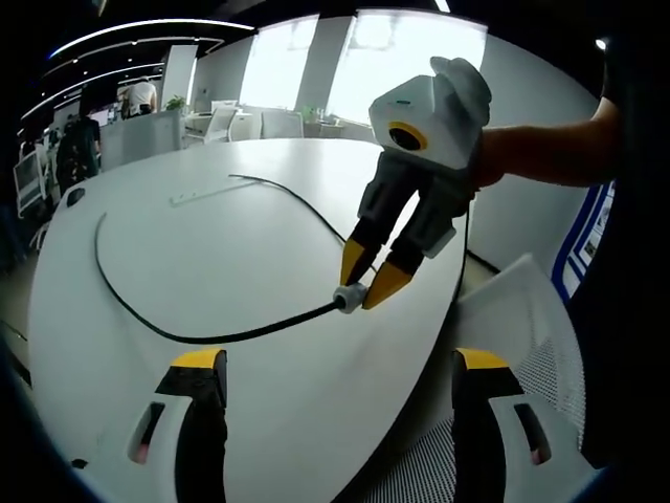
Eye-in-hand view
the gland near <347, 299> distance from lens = 173 mm.
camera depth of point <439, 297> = 374 mm.
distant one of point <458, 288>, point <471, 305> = Point <458, 288>.
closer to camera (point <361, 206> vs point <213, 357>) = Point <213, 357>.
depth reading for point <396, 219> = 192 mm.
